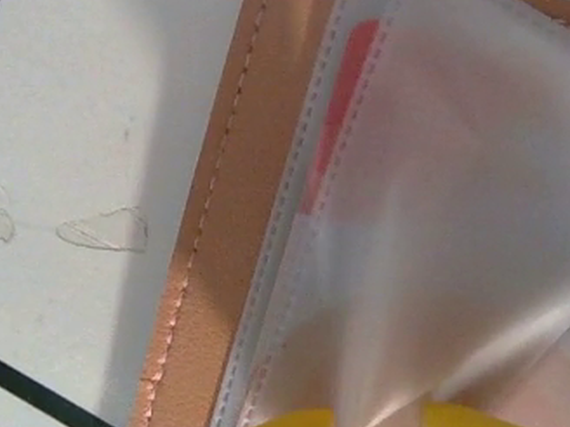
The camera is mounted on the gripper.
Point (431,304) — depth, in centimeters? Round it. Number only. 9
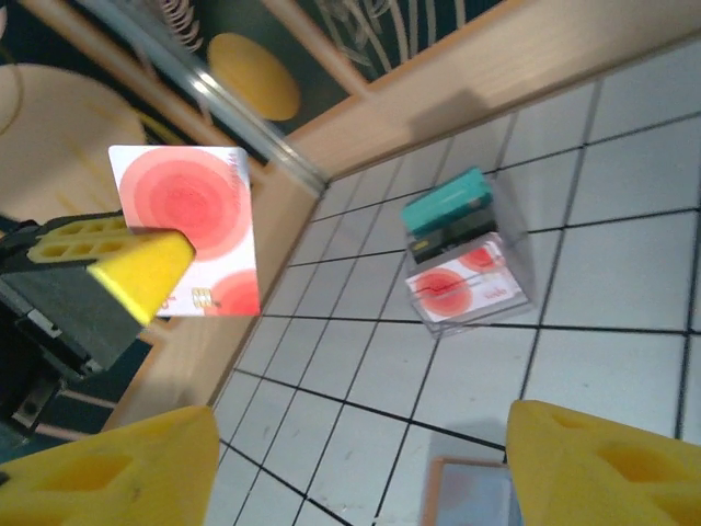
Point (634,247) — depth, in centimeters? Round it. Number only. 33
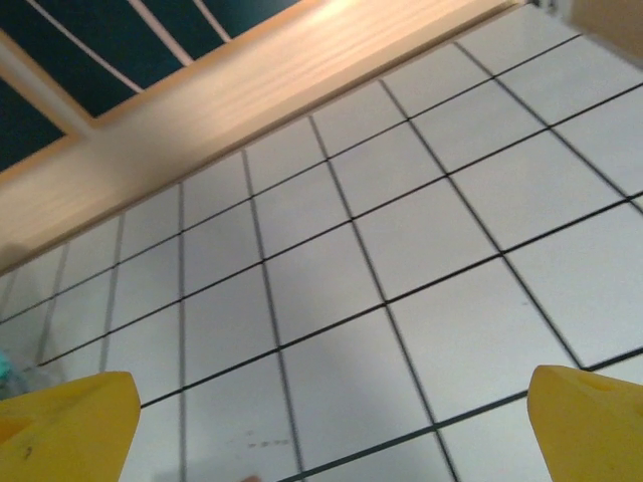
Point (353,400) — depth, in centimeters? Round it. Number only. 29
